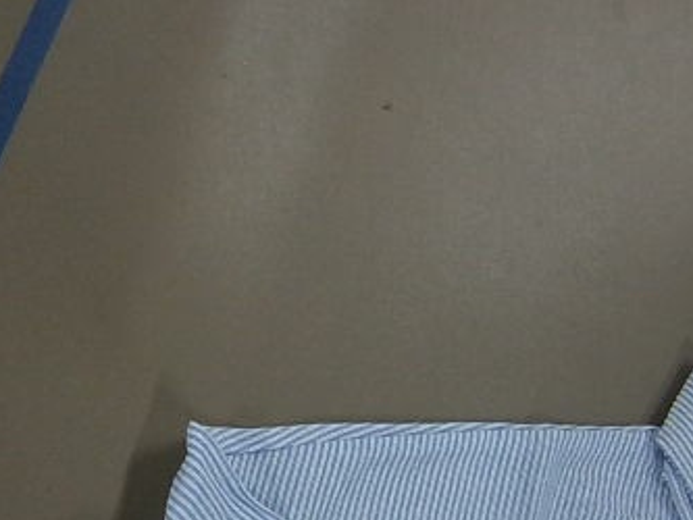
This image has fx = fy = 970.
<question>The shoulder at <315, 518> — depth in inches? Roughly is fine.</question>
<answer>12</answer>
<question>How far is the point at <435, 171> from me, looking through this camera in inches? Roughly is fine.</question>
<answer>14</answer>
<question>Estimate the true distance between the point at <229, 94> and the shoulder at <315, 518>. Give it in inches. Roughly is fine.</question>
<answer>6</answer>
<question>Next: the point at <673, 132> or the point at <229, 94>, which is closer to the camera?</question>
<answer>point at <229, 94></answer>
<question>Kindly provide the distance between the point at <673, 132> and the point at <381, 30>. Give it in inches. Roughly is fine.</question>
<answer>5</answer>
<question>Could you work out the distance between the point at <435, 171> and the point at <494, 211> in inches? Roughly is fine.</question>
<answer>1</answer>
